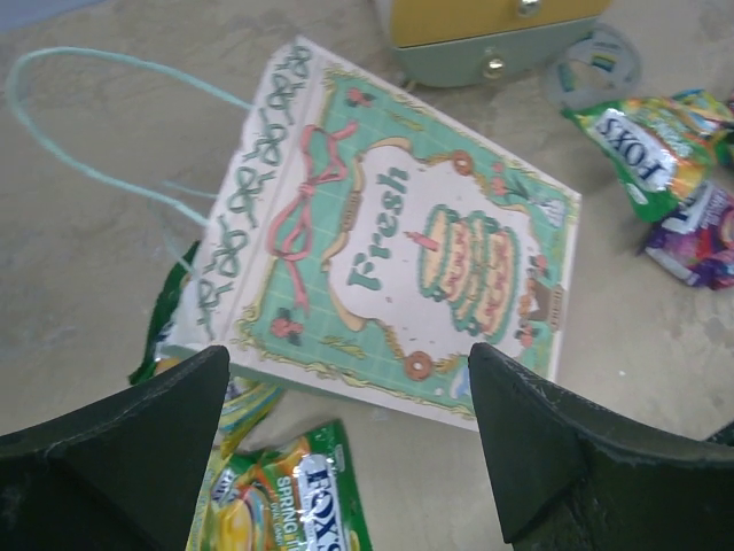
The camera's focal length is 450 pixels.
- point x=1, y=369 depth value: 393 millimetres
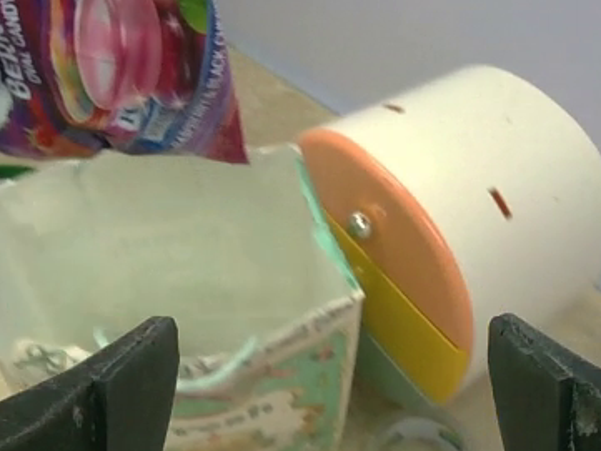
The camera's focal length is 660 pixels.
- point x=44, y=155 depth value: 296 millimetres
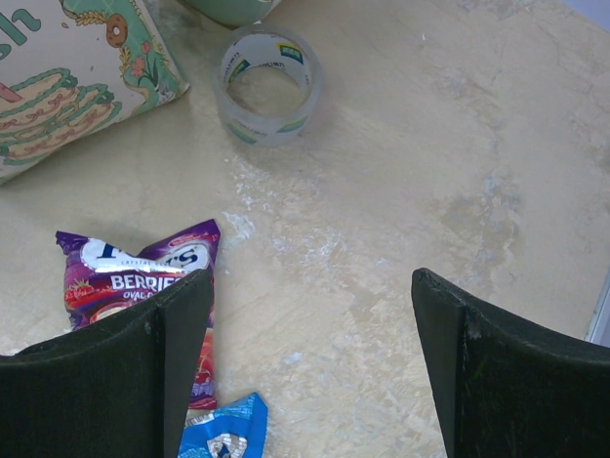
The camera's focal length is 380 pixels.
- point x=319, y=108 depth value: 377 millimetres
